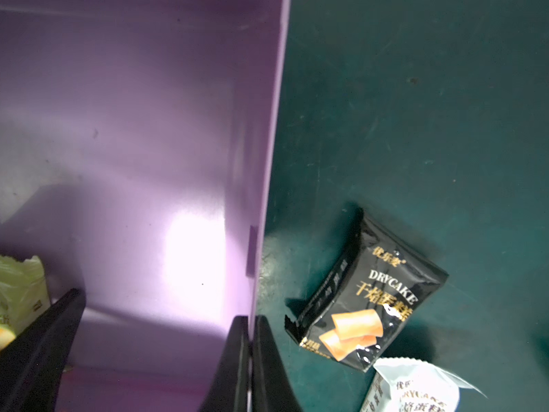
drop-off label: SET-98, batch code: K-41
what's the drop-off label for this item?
The drop-off label is SET-98.
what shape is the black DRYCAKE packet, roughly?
It's roughly rectangular, with flat crimped ends.
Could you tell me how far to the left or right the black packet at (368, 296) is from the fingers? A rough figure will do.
0.06 meters right
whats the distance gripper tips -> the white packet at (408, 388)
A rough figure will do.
0.11 meters
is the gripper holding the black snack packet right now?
No, the black packet is lying on the dark green surface, clear of the gripper.
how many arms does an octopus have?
eight
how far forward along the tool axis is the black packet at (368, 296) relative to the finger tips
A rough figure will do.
0.02 meters
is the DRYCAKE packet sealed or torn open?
looks sealed
